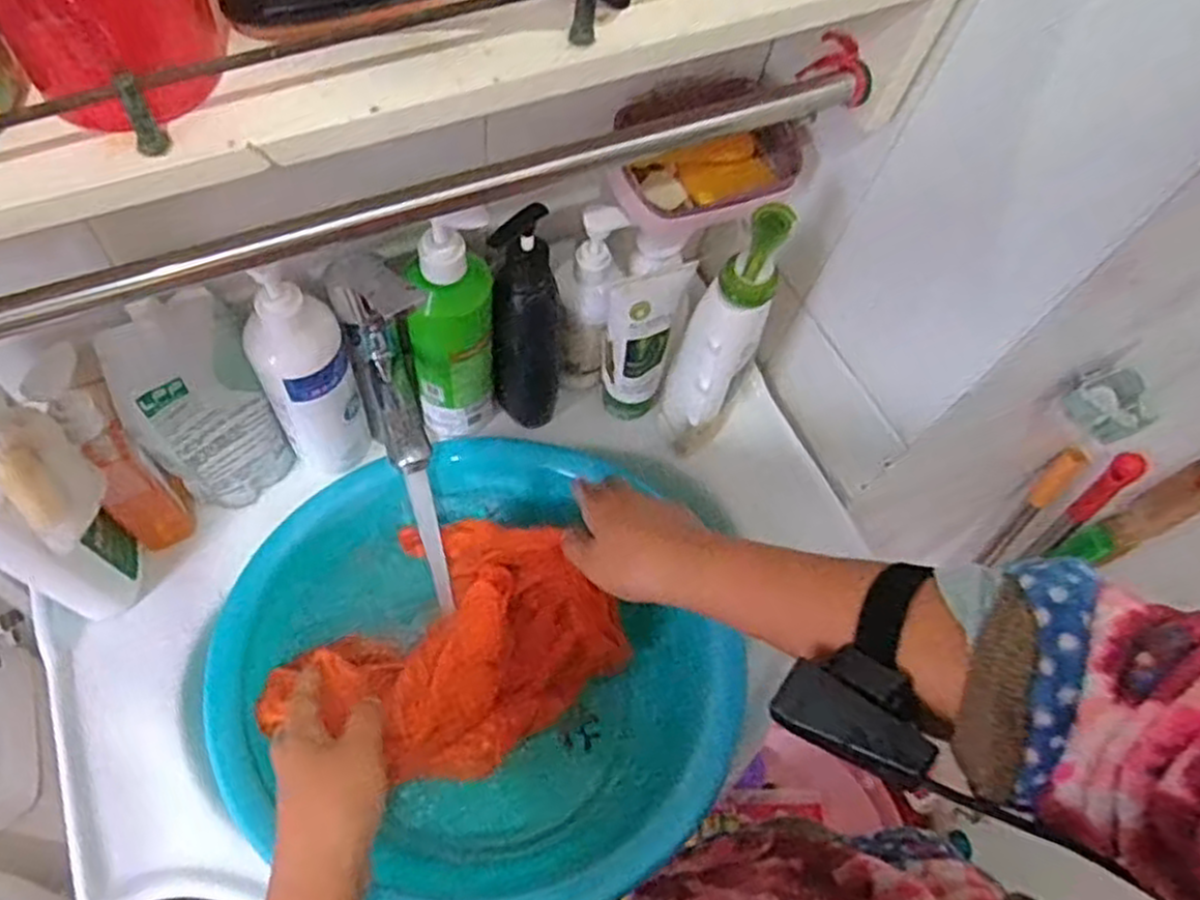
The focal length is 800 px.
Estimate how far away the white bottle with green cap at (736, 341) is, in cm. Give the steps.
Edges: (783, 203), (679, 452)
Real size: about 19.6 cm
Size in pixels = sqrt((783 - 679)^2 + (452 - 203)^2) = 270 px
Distance = focal length * real size / size in pixels = 800 * 19.6 / 270 = 58.1 cm
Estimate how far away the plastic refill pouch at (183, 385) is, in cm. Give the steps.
Edges: (148, 298), (238, 508)
Real size: about 16.4 cm
Size in pixels = sqrt((238 - 148)^2 + (508 - 298)^2) = 228 px
Distance = focal length * real size / size in pixels = 800 * 16.4 / 228 = 57.5 cm
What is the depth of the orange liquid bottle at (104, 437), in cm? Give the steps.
Edges: (42, 353), (184, 541)
Real size: about 16.6 cm
Size in pixels = sqrt((184 - 42)^2 + (541 - 353)^2) = 236 px
Distance = focal length * real size / size in pixels = 800 * 16.6 / 236 = 56.3 cm
